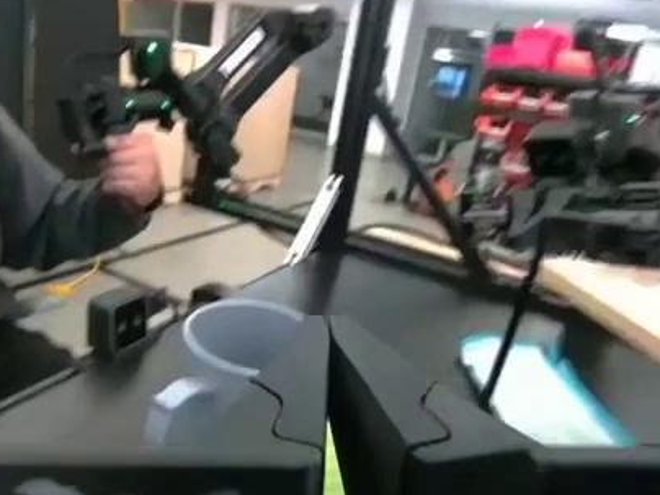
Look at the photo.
For the cup handle to be deleted by the crop, which half of the frame should be trimmed off, right or left? left
If the camera pans left, will the cup handle drift toward the middle of the frame? yes
